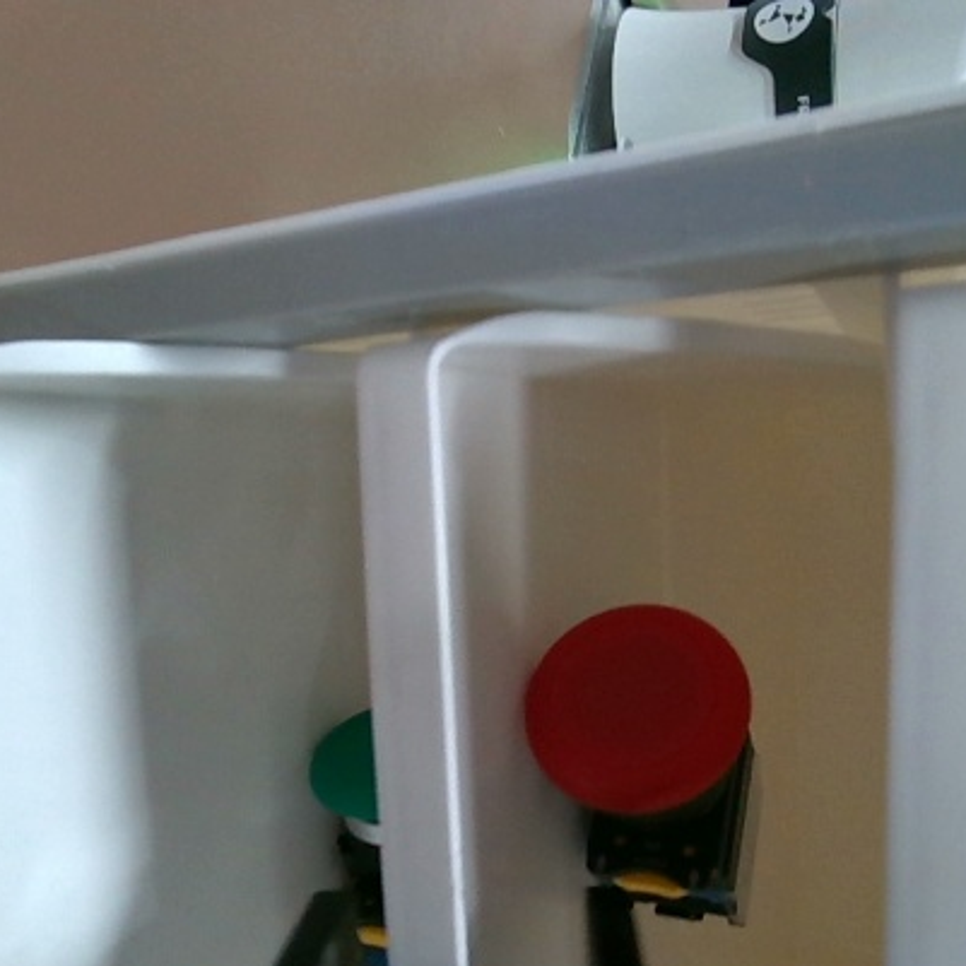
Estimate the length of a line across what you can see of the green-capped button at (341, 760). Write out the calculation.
True size ≈ 2.3 cm
Edges: (339, 722), (345, 819)
Size in the image = √((345 − 339)² + (819 − 722)²) = 97 px
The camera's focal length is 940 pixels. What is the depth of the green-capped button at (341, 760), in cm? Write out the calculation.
Depth = focal length × true size ÷ size in the image = 940 × 2.3 ÷ 97 = 22.3 cm
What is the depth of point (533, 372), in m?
0.146
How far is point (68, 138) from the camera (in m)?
0.249
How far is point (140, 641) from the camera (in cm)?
16.5
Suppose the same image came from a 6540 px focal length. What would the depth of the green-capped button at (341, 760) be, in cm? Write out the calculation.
Depth = focal length × true size ÷ size in the image = 6540 × 2.3 ÷ 97 = 155.1 cm
